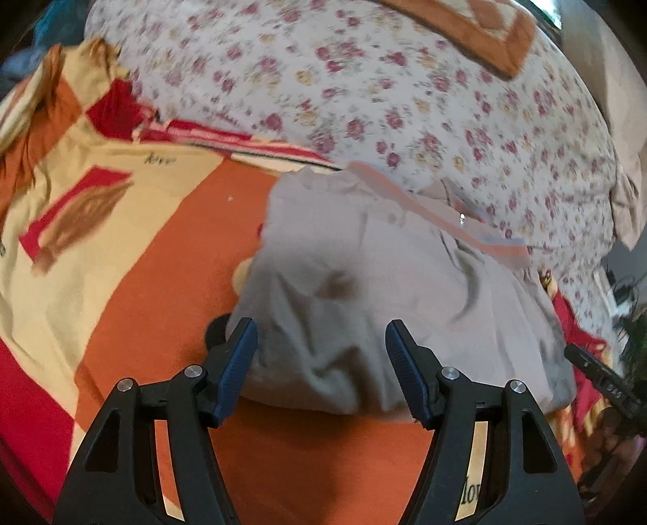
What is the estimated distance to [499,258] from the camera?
0.305 metres

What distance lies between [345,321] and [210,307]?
89 mm

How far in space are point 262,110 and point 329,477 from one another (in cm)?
39.2

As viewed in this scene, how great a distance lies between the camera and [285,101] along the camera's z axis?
284 millimetres

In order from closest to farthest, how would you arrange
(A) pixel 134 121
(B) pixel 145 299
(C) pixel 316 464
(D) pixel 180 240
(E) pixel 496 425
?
(E) pixel 496 425 → (C) pixel 316 464 → (B) pixel 145 299 → (D) pixel 180 240 → (A) pixel 134 121

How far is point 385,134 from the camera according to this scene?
303mm

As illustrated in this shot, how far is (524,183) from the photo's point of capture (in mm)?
332

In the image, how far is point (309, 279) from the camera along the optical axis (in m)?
0.144

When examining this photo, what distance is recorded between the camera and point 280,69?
26.7cm

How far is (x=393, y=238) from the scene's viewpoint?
0.190 m

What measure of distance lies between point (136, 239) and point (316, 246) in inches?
5.68

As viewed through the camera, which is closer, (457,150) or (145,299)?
(145,299)

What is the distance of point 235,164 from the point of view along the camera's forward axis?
278mm

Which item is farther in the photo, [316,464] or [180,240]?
[180,240]

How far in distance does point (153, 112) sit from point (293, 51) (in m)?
0.233

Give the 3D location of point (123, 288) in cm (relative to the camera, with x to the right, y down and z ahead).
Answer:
(-13.7, 1.7, 13.4)

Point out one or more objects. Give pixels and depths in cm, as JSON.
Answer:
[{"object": "white floral sheet", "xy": [364, 89], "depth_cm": 28.1}, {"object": "bed cover", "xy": [170, 250], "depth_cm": 16.7}]

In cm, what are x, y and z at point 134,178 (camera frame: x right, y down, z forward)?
(-20.2, -9.4, 20.4)
